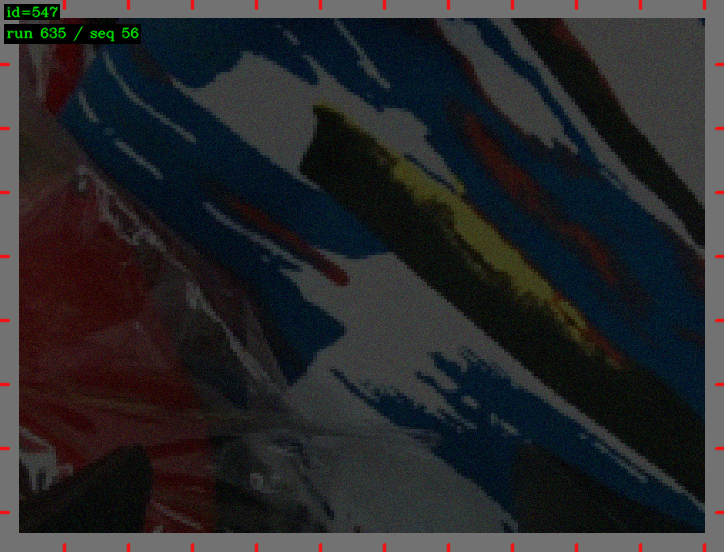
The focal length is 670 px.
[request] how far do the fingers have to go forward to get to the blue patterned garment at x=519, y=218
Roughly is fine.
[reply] roughly 0.07 metres
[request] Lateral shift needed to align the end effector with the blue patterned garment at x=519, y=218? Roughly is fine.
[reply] right: 0.05 metres
